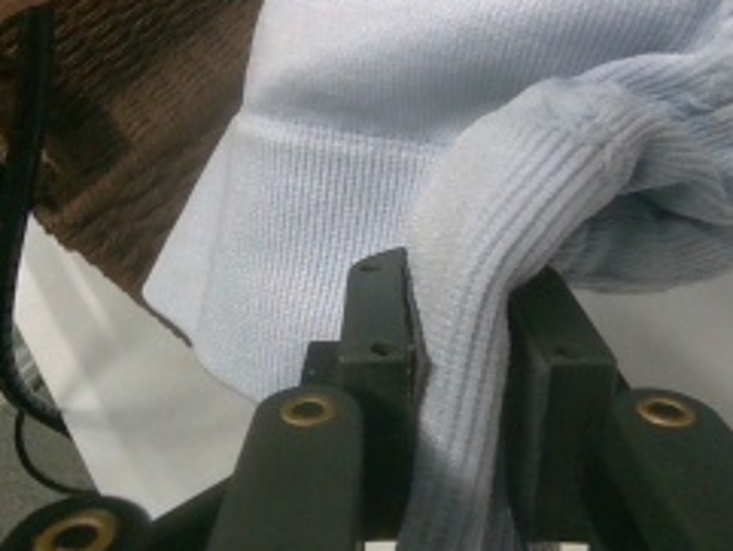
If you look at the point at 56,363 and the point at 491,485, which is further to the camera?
the point at 56,363

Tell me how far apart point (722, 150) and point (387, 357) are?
0.059 meters

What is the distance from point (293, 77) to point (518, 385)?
0.071 metres

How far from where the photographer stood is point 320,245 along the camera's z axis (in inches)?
4.82

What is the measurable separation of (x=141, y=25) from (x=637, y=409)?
47.8 cm

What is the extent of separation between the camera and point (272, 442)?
0.067m

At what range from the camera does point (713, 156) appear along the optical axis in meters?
0.094

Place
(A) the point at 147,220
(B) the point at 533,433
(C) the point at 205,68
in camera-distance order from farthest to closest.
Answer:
1. (C) the point at 205,68
2. (A) the point at 147,220
3. (B) the point at 533,433

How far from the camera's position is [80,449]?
13.37 inches

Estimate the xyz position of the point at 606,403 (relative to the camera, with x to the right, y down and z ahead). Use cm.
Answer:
(2.7, 1.4, 7.3)

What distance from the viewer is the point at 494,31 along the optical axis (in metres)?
0.106

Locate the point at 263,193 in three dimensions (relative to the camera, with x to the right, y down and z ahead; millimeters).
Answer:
(-20, -16, 128)

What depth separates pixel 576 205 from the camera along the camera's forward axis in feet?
0.287

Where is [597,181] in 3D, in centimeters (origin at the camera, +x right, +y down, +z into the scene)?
(3.1, -1.3, 8.9)

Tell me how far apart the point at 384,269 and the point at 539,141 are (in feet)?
0.097

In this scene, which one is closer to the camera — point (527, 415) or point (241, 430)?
point (527, 415)

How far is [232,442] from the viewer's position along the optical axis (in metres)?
0.308

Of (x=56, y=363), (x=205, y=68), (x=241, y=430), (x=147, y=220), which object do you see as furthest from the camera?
(x=205, y=68)

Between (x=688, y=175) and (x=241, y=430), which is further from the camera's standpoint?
(x=241, y=430)

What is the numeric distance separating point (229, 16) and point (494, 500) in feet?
1.582

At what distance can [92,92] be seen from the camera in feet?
1.547

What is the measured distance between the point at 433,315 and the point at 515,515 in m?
0.028

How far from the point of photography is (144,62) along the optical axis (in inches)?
18.90
